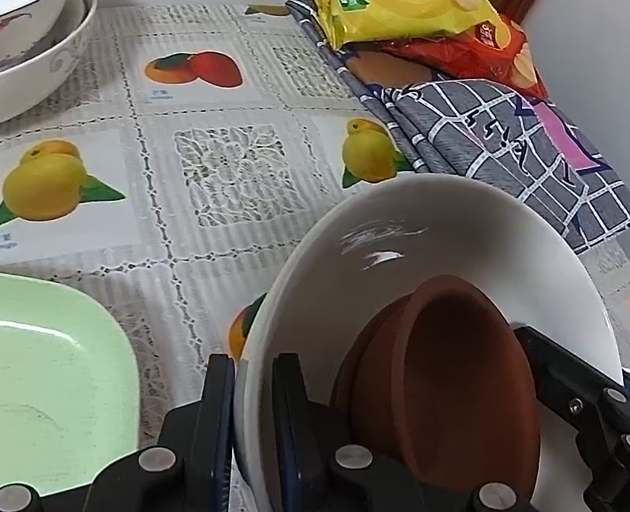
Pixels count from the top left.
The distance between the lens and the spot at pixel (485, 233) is 13.7 cm.
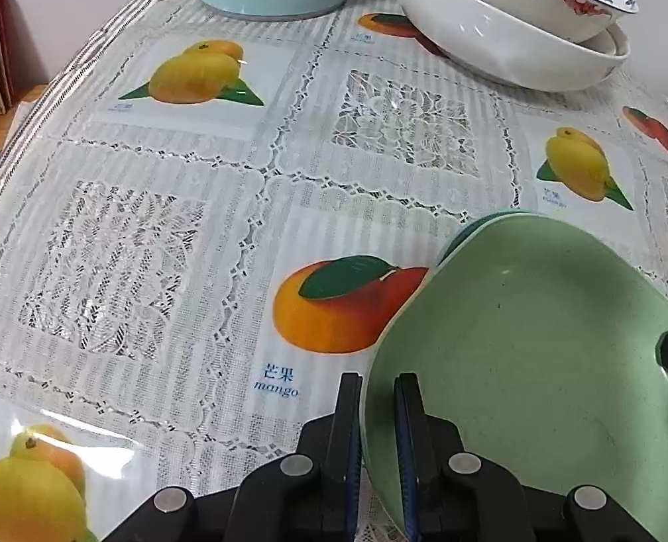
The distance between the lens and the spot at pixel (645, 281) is 13.3 cm.
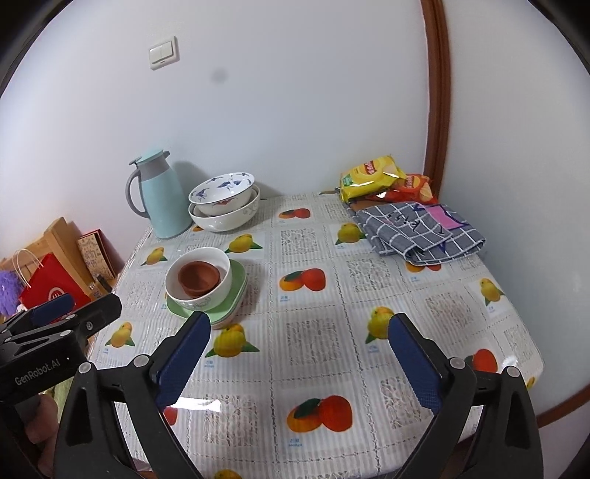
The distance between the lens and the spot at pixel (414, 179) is 55.6 cm.
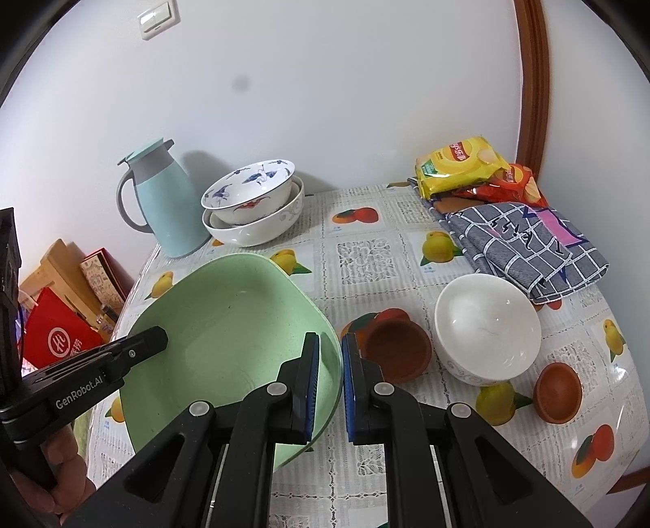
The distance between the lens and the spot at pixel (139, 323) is 14.5 cm.
